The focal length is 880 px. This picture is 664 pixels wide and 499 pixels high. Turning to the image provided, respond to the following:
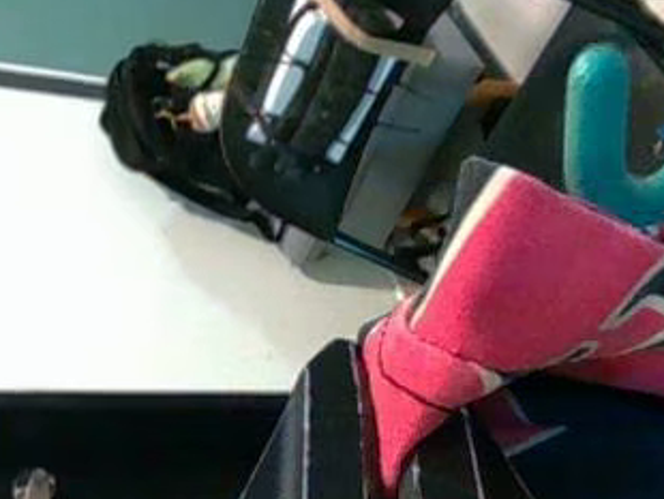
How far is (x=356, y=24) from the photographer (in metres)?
0.859

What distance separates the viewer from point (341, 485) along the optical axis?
76 mm

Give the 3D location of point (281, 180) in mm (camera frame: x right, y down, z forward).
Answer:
(-57, -77, 955)

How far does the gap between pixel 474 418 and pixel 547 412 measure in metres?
0.017

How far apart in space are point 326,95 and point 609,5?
0.944 feet

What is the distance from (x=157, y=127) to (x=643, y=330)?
1.385m

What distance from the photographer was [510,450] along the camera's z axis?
97mm

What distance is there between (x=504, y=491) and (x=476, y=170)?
0.029 m

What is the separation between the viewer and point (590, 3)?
0.841 m

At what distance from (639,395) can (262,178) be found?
877mm

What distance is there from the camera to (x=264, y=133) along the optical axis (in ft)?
3.061

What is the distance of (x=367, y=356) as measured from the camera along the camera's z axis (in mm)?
89

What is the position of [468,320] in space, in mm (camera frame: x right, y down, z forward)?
(11, 6, 74)

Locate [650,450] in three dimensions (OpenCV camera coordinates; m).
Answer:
(0.035, 0.022, 0.098)

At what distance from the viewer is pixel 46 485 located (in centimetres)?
118.7

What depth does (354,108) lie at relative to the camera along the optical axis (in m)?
0.903

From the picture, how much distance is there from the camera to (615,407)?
0.319 feet
